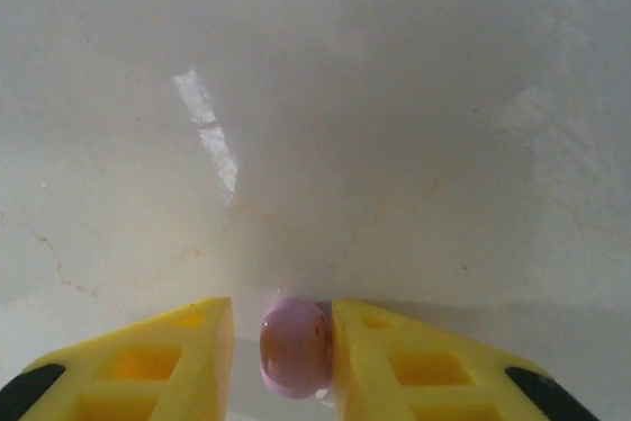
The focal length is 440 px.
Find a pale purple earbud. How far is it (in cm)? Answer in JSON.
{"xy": [295, 349], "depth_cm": 9.0}
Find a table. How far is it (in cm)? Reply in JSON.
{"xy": [368, 59], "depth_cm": 8.0}
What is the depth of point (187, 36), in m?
0.088
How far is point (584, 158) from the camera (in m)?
0.075
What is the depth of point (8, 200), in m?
0.115
